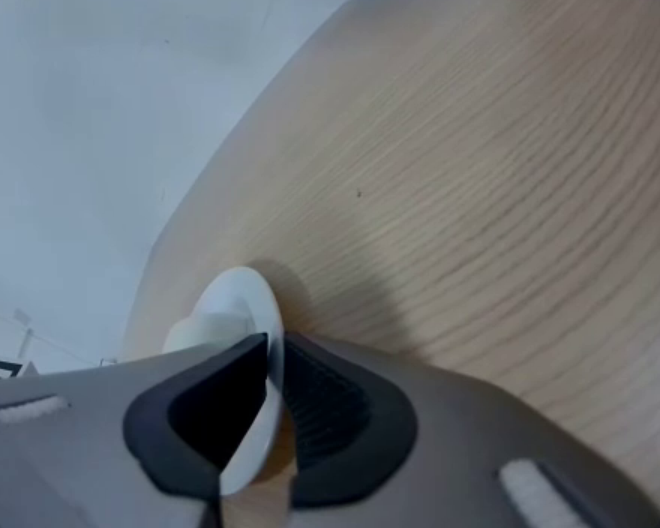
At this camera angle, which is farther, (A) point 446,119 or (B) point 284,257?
(B) point 284,257

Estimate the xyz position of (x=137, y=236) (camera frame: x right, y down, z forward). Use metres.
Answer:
(-0.650, -0.073, 0.596)

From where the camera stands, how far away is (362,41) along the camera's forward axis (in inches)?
7.77

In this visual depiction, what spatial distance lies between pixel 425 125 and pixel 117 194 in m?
0.778

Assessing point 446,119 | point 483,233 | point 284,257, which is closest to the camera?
point 483,233

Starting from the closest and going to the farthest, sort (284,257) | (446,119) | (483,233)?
(483,233)
(446,119)
(284,257)

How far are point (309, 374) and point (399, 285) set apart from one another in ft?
0.172

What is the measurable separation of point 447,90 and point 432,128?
1.24 inches

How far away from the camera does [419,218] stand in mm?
105

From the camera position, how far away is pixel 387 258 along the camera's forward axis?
0.110 metres

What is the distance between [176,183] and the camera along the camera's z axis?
506 millimetres

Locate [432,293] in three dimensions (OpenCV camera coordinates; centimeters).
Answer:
(4.1, 1.2, 9.3)

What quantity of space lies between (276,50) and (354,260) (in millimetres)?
511

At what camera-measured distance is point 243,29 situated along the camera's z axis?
0.290 meters

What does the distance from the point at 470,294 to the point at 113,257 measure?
1.038 m

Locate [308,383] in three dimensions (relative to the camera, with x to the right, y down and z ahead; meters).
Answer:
(-0.007, 0.049, 0.090)

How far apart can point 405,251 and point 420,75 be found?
12.9 centimetres

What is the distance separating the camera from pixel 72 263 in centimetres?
60.4

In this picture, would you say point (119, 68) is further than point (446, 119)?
Yes

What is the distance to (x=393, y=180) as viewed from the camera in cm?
11.9

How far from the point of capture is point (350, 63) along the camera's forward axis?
19.8 cm

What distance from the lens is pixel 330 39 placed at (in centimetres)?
26.1

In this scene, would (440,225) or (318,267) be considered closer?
(440,225)
